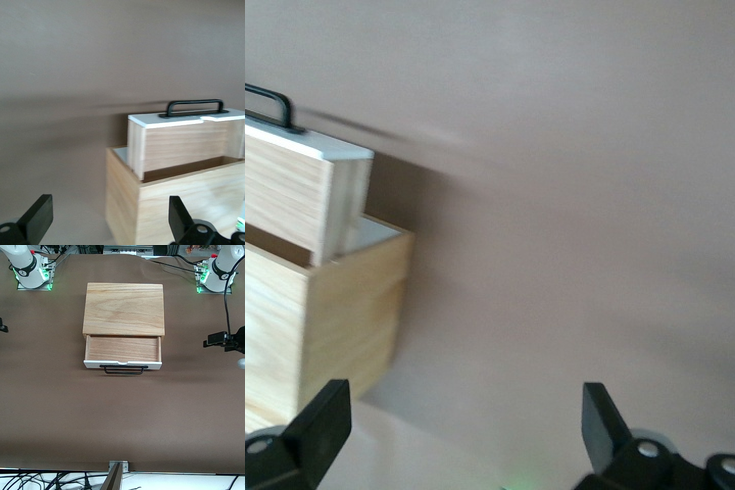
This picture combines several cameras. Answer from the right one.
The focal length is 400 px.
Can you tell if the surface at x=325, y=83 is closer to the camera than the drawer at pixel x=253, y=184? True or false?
false
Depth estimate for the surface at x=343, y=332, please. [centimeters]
49.0 cm
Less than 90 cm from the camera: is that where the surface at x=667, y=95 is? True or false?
true
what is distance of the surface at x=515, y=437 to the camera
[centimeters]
60.6 cm
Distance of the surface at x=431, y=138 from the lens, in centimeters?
53.2 cm
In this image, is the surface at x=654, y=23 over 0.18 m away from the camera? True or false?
true
